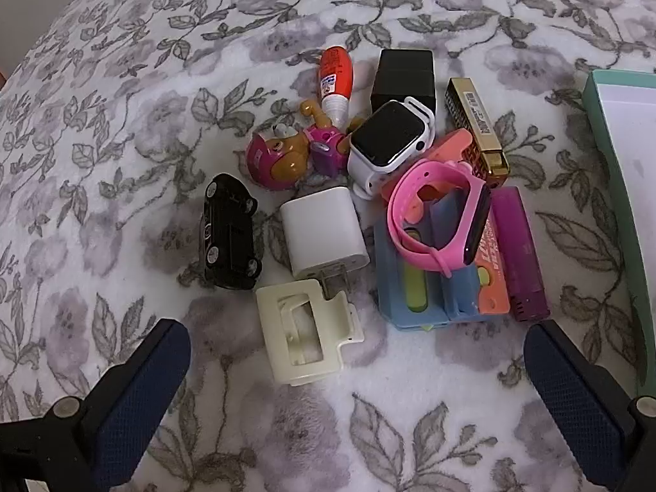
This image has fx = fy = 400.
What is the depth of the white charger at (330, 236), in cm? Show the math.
True span ≈ 4.1 cm
Opposite edges: (287, 248), (360, 228)
Span in the image = √((360 − 287)² + (248 − 228)²) = 76 px
Distance = focal length × true span / span in the image = 400 × 4.1 / 76 = 21.6 cm
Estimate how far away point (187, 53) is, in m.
0.36
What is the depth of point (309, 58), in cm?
31.6
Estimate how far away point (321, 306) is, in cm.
19.8
